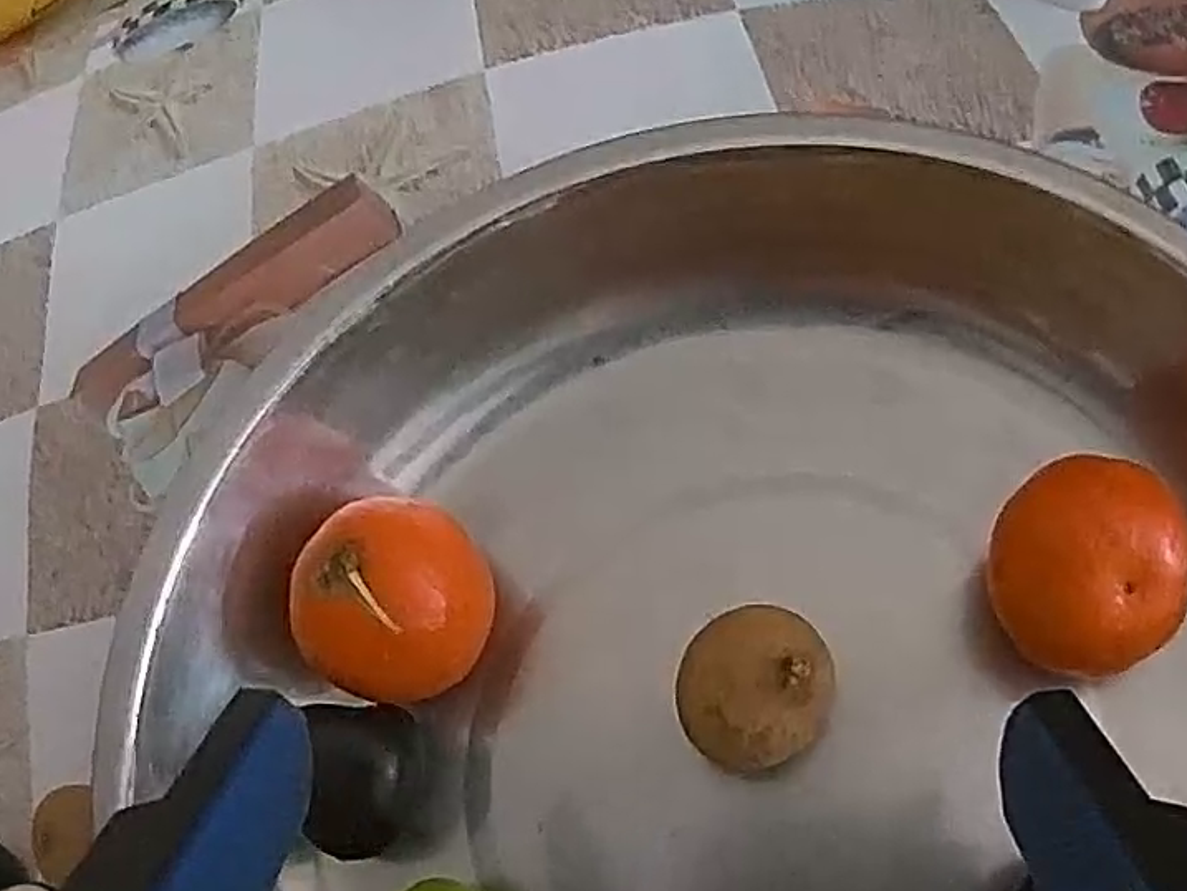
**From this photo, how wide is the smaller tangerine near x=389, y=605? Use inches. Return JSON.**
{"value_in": 1.4}

